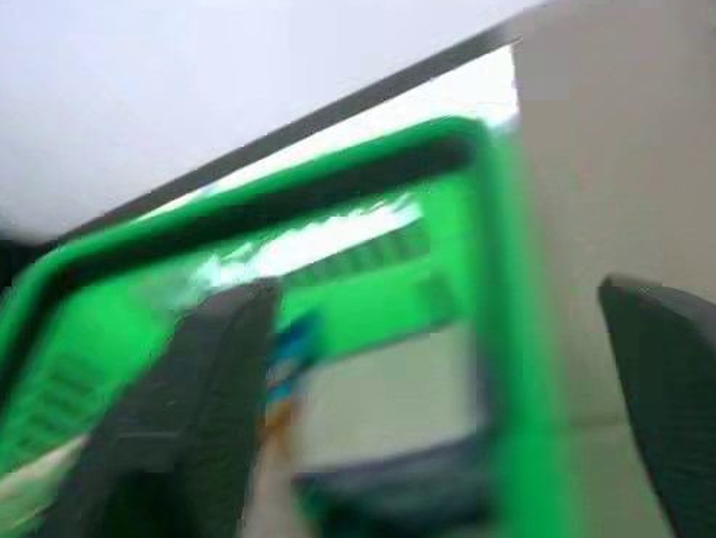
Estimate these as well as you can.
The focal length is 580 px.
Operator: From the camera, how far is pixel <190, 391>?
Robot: 0.065 m.
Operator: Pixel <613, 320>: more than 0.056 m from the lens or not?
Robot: yep
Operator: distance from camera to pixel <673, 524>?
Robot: It's roughly 0.075 m from the lens.
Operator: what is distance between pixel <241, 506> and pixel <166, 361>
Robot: About 0.024 m, straight-line.
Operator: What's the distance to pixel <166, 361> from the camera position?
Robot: It's about 0.072 m away.
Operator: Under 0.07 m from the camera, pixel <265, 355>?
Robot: nope
